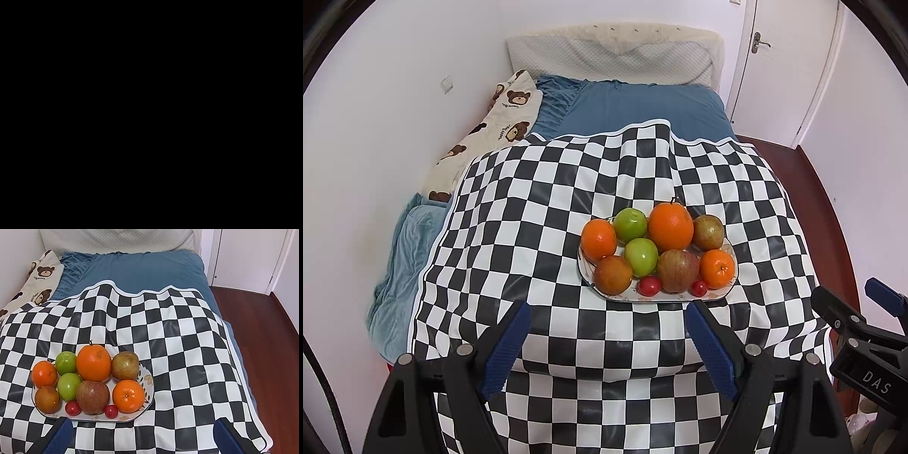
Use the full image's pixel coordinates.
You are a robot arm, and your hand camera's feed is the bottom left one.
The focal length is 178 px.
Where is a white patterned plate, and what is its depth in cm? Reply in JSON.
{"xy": [148, 391], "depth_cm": 35.9}
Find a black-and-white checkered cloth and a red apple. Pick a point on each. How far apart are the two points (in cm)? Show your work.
Black-and-white checkered cloth: pixel (187, 374), depth ≈ 35.1 cm
Red apple: pixel (93, 397), depth ≈ 30.6 cm
Gap in the image plane ≈ 18.1 cm
Depth gap = 35.1 - 30.6 = 4.5 cm
Total distance = √(gap in the image plane² + depth gap²) = √(18.1² + 4.5²) = 18.7 cm
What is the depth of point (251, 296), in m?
1.70
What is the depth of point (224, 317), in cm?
150.2
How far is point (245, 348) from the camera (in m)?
1.31
